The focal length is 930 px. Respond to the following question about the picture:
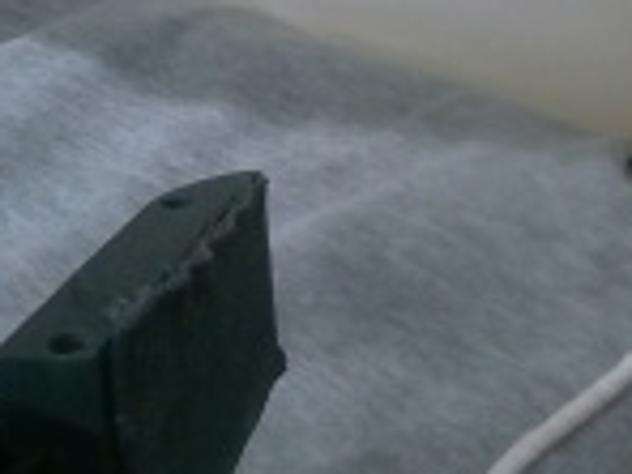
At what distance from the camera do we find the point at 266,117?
0.546 feet

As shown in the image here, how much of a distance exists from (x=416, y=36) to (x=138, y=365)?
10.6 cm

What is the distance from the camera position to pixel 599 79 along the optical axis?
0.141 metres

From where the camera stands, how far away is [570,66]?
142mm

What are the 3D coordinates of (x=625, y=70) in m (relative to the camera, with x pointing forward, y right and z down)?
(0.138, 0.048, -0.026)

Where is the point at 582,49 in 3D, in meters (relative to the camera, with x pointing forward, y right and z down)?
(0.138, 0.041, -0.029)

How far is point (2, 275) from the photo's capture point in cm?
15.5

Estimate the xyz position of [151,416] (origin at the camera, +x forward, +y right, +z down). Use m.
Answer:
(0.074, -0.012, 0.013)

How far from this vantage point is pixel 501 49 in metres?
0.148

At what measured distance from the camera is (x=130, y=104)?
0.579 ft

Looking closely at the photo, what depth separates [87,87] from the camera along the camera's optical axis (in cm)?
18.0

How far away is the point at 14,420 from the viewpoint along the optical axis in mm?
71

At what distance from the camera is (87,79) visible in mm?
181
